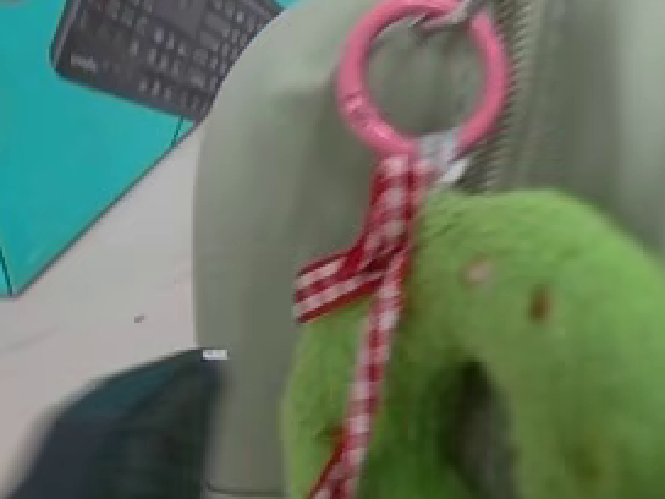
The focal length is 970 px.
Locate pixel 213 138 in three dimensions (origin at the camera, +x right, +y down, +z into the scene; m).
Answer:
(-0.017, -0.017, 0.147)

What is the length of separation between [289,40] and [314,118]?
1.4 cm

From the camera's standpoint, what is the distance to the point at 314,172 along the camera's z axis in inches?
5.34

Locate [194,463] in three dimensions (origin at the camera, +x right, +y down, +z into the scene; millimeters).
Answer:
(-13, 21, 94)

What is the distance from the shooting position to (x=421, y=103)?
12.8 centimetres

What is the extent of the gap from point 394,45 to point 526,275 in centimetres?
4.3

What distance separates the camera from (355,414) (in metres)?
0.118

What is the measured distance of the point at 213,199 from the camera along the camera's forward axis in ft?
0.484

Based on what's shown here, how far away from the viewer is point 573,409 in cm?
9.1

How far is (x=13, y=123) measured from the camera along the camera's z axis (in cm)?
35.6

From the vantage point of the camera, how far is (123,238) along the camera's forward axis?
40.1 centimetres

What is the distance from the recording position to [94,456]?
7.8 cm

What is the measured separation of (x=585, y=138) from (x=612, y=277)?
31 millimetres

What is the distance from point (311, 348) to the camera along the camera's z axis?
0.127m

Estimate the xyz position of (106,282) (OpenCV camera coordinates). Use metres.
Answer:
(-0.084, 0.012, 0.373)

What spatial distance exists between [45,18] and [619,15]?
0.936 ft

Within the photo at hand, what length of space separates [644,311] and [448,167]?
1.44 inches
